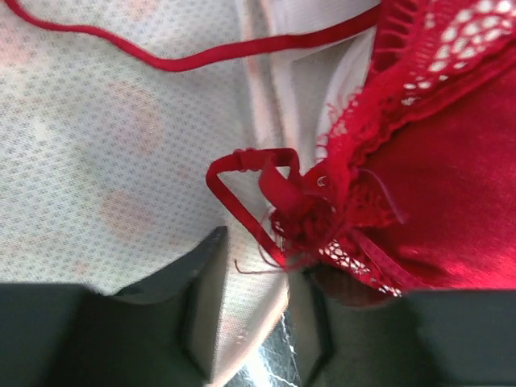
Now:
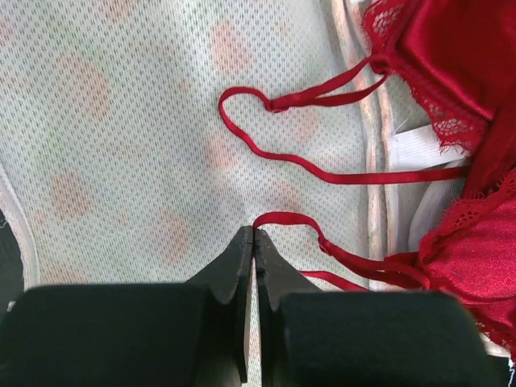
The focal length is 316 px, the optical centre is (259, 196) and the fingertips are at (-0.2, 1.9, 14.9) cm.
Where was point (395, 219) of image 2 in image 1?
[294, 124]
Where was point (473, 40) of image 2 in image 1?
out of view
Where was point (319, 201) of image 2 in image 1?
[187, 108]
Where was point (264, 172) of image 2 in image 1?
[88, 67]
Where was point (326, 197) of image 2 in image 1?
[195, 100]
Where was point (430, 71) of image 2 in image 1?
out of view
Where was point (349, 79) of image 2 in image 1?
out of view
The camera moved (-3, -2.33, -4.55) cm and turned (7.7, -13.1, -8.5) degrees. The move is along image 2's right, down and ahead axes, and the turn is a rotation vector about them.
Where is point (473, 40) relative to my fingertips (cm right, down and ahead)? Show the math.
In image 1: out of view, so can't triangulate
Estimated depth ~ 14.8 cm
Right of the camera ~ 10.2 cm
Down from the camera ~ -7.4 cm
From the fingertips = (right, down, depth) - fingertips = (10.2, -7.4, 14.8) - (-0.2, 1.9, 14.9) = (10.4, -9.3, -0.1) cm
Would the fingertips close on that exact spot? no
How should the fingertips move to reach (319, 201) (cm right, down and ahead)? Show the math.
In image 1: (187, 108)
Lens distortion: small
Without the rotation = (187, 108) rotated by (-7.7, 13.1, 8.5) degrees = (271, 150)
Shift in y = 150 - 201 = -51 px
Pixels from centre = 150 - 196 = -46 px
Depth = (focal length * move down - pixels from centre * move ahead) / shift = (316 * (-2.33) - (-46) * (-4.55)) / (-51) = (-736.28 - 209.3) / (-51) = -945.58 / (-51) = 18.5 cm
Right of the camera = (x - centre x) * depth / focal length = (319 - 259) * 18.5 / 316 = 3.5 cm
Down from the camera = (y - centre y) * depth / focal length = (201 - 196) * 18.5 / 316 = 0.3 cm
From the fingertips = (right, down, depth) - fingertips = (3.5, 0.3, 18.5) - (-0.2, 1.9, 14.9) = (3.7, -1.6, 3.6) cm
Would the fingertips close on that exact spot? no
